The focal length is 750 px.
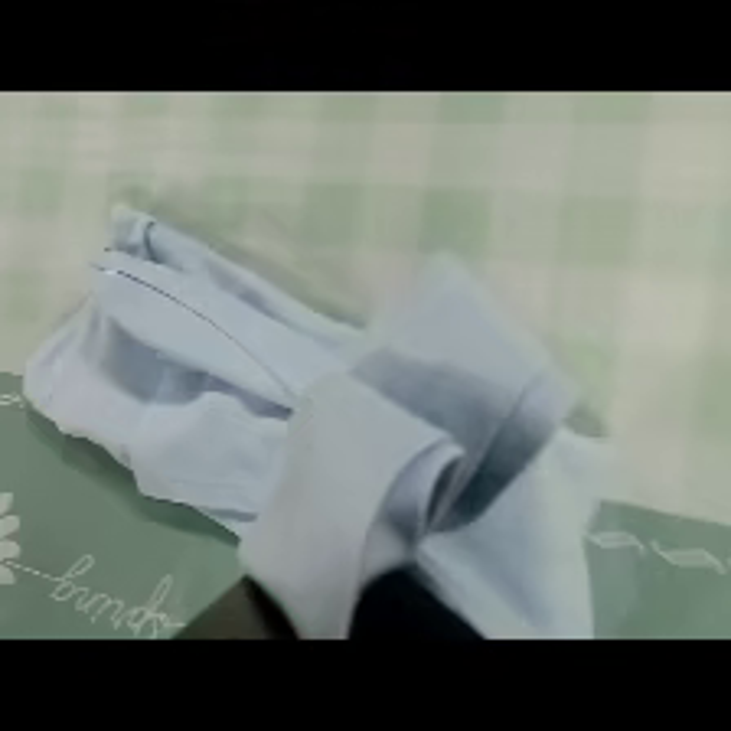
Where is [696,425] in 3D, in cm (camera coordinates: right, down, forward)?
(18.8, 0.9, 37.2)

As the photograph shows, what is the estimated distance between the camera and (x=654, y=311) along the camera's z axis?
387 millimetres

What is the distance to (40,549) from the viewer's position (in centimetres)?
51.4

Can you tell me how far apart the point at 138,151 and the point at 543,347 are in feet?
1.038

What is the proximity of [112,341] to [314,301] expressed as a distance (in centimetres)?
13.8

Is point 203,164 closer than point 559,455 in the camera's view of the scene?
No

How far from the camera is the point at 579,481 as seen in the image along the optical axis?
1.278ft

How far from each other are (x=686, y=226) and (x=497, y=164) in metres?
0.107

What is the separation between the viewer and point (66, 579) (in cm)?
50.4

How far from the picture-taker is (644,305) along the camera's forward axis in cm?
38.9

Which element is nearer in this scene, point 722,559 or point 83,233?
point 722,559

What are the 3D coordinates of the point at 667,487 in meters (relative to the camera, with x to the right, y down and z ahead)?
(0.175, 0.040, 0.374)

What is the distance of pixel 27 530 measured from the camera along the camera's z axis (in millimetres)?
520

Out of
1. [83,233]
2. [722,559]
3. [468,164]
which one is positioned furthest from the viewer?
[83,233]

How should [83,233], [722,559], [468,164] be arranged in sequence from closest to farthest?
[722,559] < [468,164] < [83,233]

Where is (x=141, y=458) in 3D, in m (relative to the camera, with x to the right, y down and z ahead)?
(-0.110, 0.032, 0.468)

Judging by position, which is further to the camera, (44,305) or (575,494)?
(44,305)

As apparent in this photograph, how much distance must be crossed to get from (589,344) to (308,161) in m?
0.210

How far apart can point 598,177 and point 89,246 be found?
0.342m

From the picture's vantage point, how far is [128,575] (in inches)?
19.10

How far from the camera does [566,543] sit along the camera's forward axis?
383 mm

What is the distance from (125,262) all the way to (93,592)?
0.221 meters

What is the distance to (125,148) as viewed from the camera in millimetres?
536
